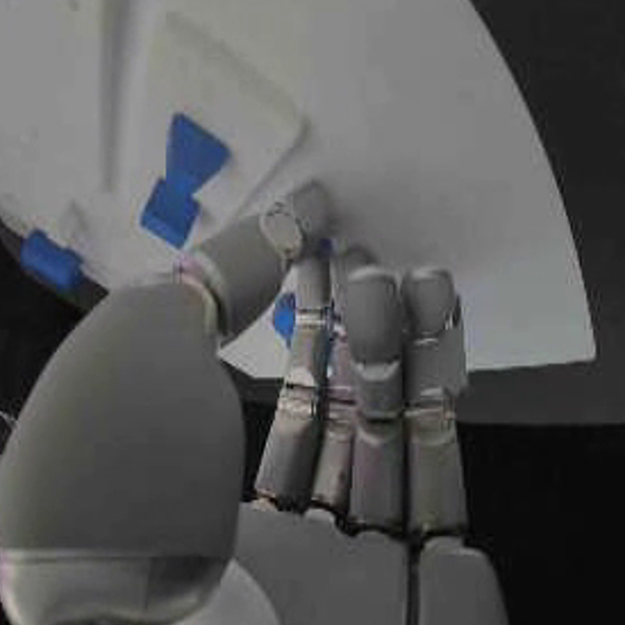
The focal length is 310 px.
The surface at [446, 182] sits 9.7 centimetres from the camera.
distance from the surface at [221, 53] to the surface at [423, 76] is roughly 5.6 centimetres
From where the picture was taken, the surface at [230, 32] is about 7.2 centimetres away.
